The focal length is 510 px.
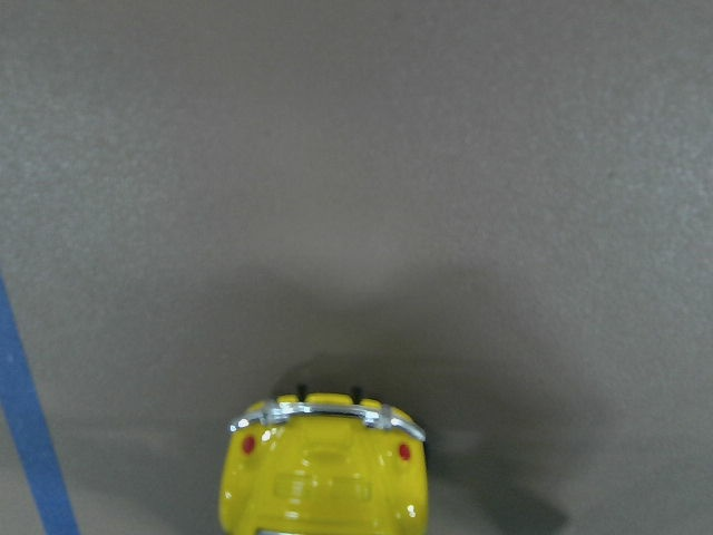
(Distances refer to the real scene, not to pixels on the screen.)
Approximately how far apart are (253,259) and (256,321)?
0.015m

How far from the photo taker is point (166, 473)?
137 mm

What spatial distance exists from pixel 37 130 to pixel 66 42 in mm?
18

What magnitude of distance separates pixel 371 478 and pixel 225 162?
70mm

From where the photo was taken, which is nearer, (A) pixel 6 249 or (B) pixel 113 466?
(A) pixel 6 249

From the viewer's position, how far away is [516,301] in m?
0.111

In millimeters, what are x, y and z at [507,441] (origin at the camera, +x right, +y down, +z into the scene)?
(38, 44, 128)

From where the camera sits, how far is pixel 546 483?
0.134m

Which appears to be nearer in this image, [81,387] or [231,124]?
[231,124]

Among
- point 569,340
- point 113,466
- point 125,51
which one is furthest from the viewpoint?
point 113,466

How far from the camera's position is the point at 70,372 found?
123 mm

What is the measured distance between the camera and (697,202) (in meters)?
0.100

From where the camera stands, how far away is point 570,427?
125 mm

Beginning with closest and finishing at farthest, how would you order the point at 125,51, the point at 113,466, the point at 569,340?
the point at 125,51 < the point at 569,340 < the point at 113,466

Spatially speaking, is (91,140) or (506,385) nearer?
(91,140)

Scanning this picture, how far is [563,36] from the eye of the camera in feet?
0.289

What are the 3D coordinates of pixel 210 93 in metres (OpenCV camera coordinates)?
(-0.027, -0.032, 0.094)

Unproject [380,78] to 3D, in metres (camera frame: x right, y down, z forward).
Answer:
(0.004, -0.034, 0.092)

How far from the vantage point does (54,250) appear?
0.358ft

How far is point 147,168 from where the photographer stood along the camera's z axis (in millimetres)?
101

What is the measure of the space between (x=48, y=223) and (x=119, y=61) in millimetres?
38

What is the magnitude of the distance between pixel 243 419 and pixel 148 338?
2.9 centimetres

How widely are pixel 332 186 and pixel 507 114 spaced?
35mm
